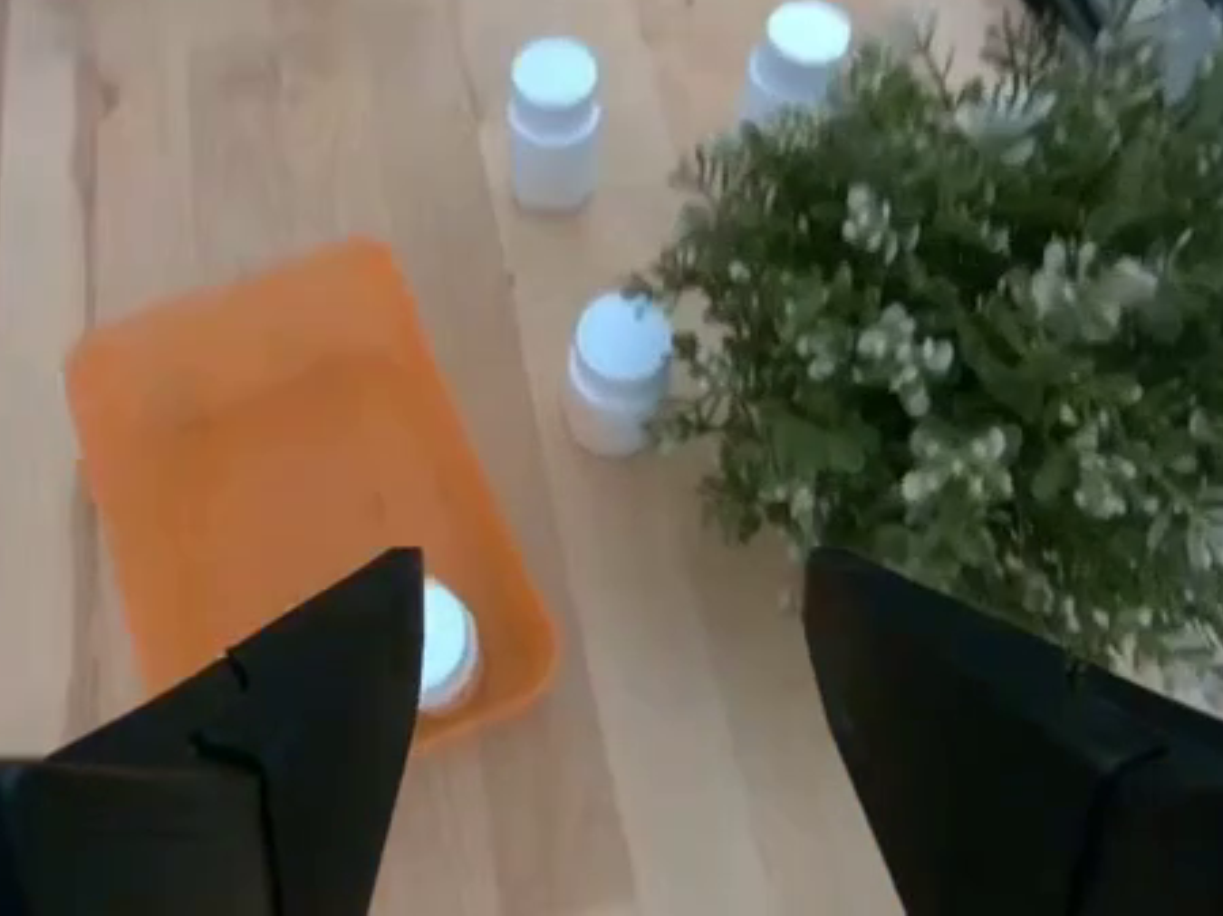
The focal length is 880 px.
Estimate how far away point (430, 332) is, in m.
0.395
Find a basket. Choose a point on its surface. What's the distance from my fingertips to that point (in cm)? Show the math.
Where the fingertips would meet: at (611, 581), depth: about 10.9 cm
Basket: at (305, 468), depth: about 36.9 cm
Ahead = object depth - fingertip depth = 36.9 - 10.9 = 26.0 cm
Right of the fingertips: about -10.3 cm
Down from the fingertips: about -0.3 cm
Total distance = sqrt(ahead^2 + right^2 + down^2) = sqrt(26.0^2 + (-10.3)^2 + (-0.3)^2) = 28.0 cm
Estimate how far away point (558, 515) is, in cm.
36.1
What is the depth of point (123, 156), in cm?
43.4
